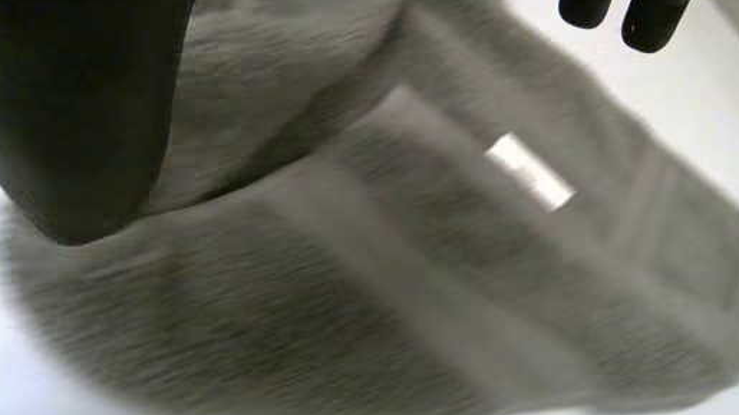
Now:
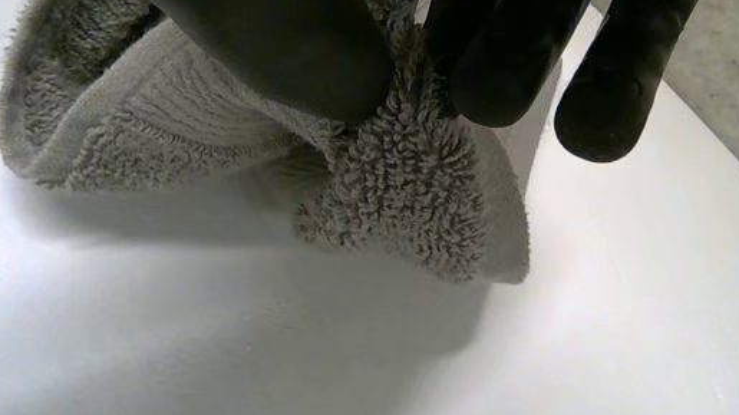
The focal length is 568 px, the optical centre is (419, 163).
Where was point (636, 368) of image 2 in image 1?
out of view
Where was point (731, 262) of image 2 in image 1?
out of view
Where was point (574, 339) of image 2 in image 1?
out of view
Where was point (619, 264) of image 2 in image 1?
out of view
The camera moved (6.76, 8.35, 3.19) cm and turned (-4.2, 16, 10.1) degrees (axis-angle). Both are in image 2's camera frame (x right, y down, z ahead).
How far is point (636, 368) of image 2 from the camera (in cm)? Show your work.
In image 1: out of view, so can't triangulate
Depth by eye ≈ 25.5 cm
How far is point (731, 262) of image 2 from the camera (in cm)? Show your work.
In image 1: out of view, so can't triangulate
Depth by eye ≈ 39.1 cm
